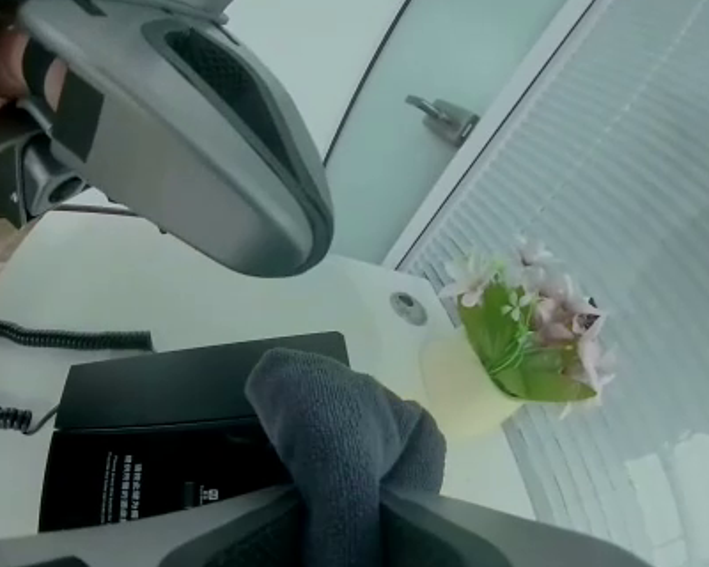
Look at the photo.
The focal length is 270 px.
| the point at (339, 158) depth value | 123.6 centimeters. |
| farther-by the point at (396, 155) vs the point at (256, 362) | 65.5 centimeters. |
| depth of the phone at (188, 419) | 10.9 centimeters. |
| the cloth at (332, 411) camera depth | 9.0 centimeters. |
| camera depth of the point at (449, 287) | 26.7 centimeters. |
